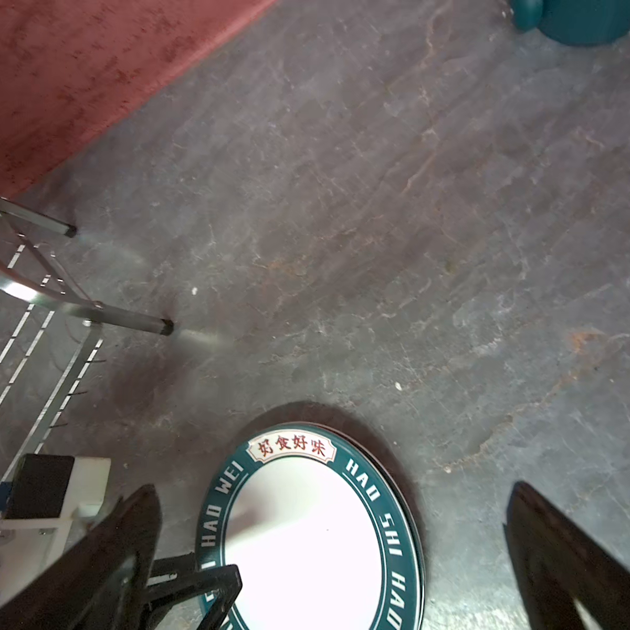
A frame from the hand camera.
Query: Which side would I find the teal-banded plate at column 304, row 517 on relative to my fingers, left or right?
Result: The answer is left.
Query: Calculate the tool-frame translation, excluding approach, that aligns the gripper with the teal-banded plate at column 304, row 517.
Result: Move 16 mm left and 174 mm down.
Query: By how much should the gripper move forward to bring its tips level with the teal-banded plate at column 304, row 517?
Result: About 116 mm.
